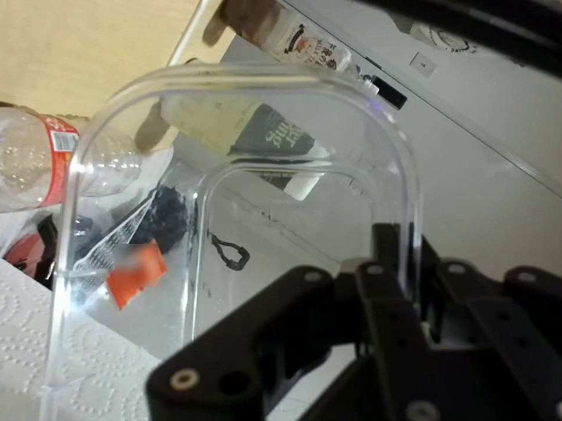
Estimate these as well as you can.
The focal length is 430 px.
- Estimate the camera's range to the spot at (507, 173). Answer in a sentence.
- The spot at (507, 173) sits 2.20 m from the camera.
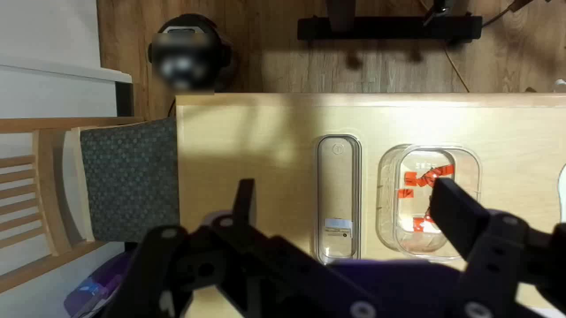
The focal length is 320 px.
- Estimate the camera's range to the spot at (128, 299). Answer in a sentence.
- The spot at (128, 299) sits 0.08 m from the camera.
